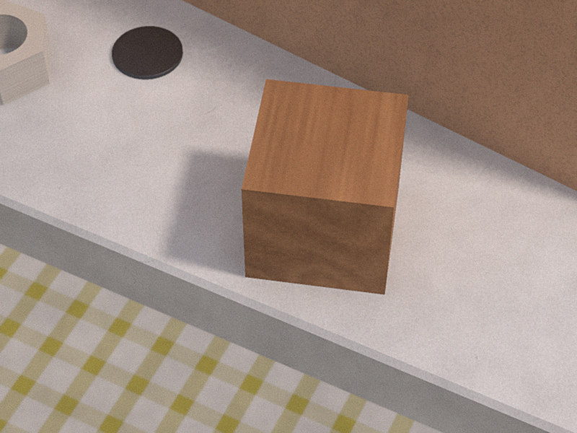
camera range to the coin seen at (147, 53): 47.9 centimetres
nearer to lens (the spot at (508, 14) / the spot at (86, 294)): the spot at (508, 14)
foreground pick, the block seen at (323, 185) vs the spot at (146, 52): the block seen at (323, 185)
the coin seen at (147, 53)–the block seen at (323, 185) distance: 12.3 centimetres
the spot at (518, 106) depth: 43.0 centimetres
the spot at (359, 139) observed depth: 39.7 centimetres
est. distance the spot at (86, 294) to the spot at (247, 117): 113.1 centimetres
